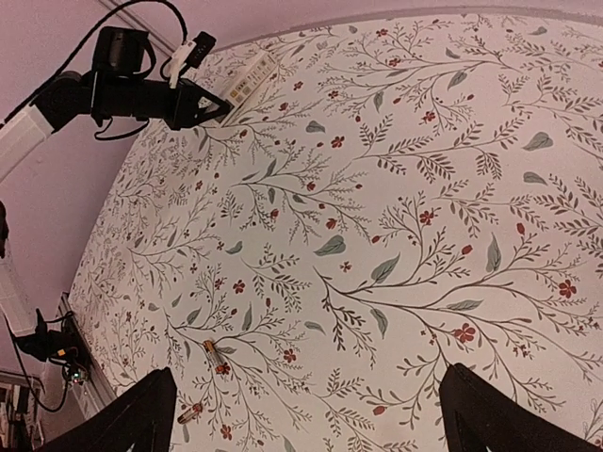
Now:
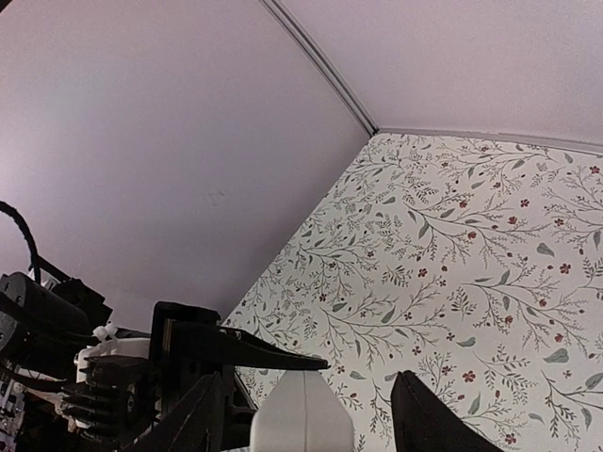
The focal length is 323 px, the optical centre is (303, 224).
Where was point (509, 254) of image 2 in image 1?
[276, 142]
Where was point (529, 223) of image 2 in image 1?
[301, 104]
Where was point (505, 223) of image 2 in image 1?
[276, 112]
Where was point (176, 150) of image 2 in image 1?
out of view
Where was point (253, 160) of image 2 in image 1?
hidden
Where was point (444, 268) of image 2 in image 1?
[216, 175]
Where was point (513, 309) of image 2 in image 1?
[278, 200]
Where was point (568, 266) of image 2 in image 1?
[341, 139]
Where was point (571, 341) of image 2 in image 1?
[347, 225]
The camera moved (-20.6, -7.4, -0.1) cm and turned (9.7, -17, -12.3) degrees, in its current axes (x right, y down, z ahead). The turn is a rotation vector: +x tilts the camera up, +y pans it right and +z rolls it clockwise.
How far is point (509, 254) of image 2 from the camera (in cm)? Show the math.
Match in image 1: (276, 142)
Lens distortion: too large to triangulate
Estimated depth ≈ 41.7 cm
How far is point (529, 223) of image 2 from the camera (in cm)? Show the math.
Match in image 1: (301, 104)
Lens distortion: too large to triangulate
Estimated depth ≈ 41.9 cm
